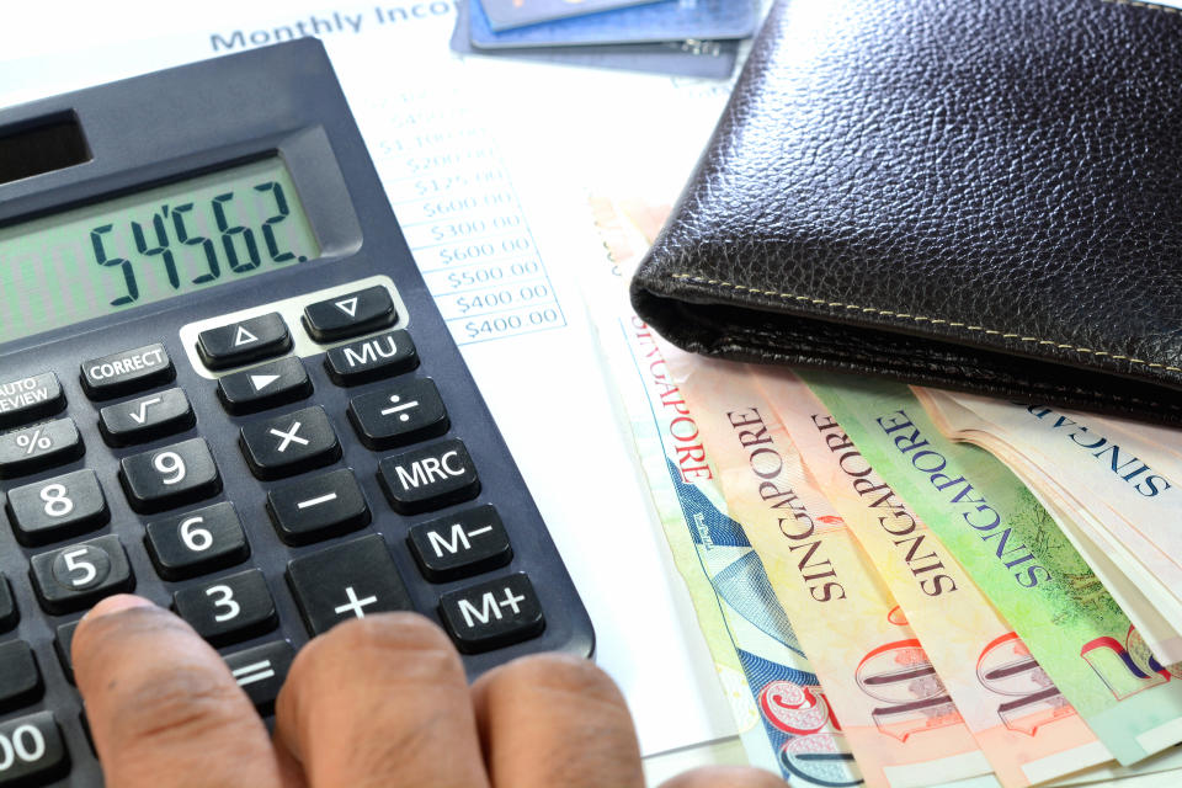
the number key 3 at [229, 607]–the minus key at [318, 507] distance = 18 millimetres
the number key 3 size along longest axis = 12 millimetres
object length the up arrow key at [244, 341] = 13 millimetres
viewer distance to the minus key at [318, 507] = 242 millimetres
